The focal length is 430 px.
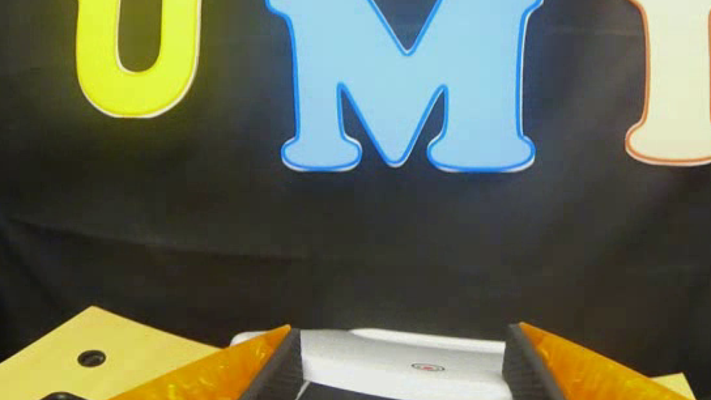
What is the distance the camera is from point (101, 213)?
0.657 metres

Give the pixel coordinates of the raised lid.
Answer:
(417, 366)

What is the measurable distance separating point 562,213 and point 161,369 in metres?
0.680

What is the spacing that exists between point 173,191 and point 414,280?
0.391 metres

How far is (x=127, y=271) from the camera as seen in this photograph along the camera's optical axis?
0.690 m

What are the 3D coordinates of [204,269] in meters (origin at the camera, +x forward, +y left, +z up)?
(0.643, 0.248, -0.132)

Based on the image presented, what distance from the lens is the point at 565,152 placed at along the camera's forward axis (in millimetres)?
462

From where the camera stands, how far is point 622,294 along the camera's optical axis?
50.6 centimetres

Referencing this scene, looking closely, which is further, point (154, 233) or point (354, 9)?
point (154, 233)

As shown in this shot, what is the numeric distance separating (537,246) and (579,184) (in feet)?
0.356

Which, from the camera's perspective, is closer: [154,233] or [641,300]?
[641,300]

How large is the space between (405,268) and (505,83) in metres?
0.306

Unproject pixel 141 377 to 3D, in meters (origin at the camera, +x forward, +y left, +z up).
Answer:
(0.566, 0.363, -0.338)

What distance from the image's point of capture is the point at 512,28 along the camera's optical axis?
16.64 inches

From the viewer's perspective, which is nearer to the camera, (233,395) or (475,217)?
(233,395)

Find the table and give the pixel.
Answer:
(51, 373)

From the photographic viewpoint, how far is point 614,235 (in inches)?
18.94

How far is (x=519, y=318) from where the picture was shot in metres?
0.554

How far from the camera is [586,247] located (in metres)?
0.496
